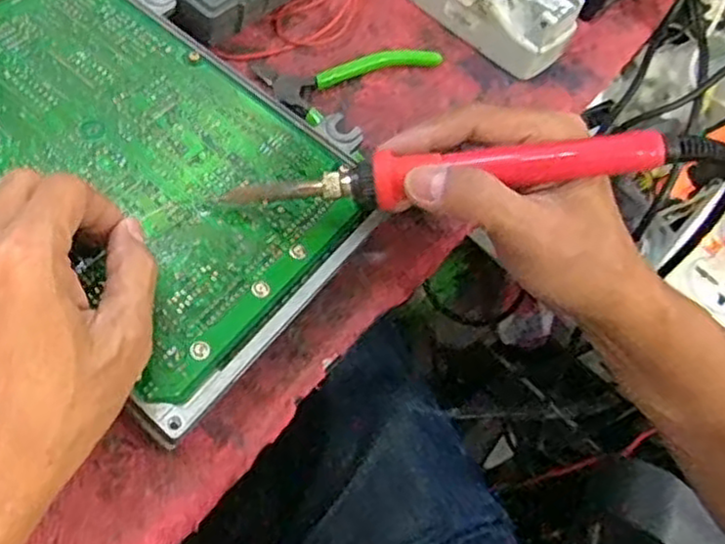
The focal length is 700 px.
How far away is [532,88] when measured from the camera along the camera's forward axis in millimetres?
458

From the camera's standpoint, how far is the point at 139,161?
0.323 m

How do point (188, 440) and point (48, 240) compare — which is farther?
point (188, 440)

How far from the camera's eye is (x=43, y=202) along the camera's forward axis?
23.5 centimetres

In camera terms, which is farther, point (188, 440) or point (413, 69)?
point (413, 69)

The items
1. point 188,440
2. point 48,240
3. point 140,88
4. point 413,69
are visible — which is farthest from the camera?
point 413,69

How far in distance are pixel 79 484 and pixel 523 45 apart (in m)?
0.352

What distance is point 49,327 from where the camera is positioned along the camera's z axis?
22.5cm

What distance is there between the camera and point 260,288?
312mm

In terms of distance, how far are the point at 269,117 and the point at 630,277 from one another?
183 mm

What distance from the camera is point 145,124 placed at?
1.095 ft

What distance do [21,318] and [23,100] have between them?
155 millimetres

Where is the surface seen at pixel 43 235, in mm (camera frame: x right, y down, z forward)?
(-110, -12, 225)

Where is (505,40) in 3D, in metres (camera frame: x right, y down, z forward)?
(0.088, -0.148, 0.445)

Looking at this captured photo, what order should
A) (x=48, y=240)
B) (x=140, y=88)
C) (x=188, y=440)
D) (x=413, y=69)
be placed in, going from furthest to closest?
1. (x=413, y=69)
2. (x=140, y=88)
3. (x=188, y=440)
4. (x=48, y=240)

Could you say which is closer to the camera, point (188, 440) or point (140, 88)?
point (188, 440)

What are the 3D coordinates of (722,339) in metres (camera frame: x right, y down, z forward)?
(0.160, 0.027, 0.356)

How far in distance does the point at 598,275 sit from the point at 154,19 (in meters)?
0.261

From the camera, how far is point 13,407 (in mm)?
220

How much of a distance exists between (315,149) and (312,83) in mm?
71

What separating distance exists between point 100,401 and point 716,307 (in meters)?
0.465

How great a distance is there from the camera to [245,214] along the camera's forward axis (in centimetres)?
32.4

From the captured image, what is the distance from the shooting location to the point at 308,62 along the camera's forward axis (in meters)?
0.421
